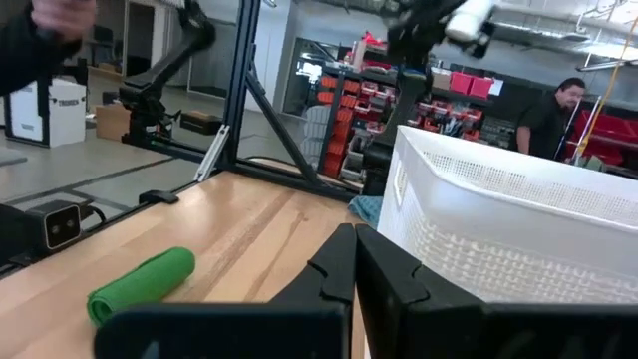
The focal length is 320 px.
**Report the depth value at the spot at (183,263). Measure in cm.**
Roughly 34.8 cm.

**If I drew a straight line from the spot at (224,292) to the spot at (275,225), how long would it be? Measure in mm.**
approx 191 mm

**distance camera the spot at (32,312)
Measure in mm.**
286 mm.

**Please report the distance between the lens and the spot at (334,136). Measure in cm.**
About 252.0 cm.

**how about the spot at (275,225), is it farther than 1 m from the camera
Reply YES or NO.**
NO.

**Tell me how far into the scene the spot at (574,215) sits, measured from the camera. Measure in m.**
0.133 m.

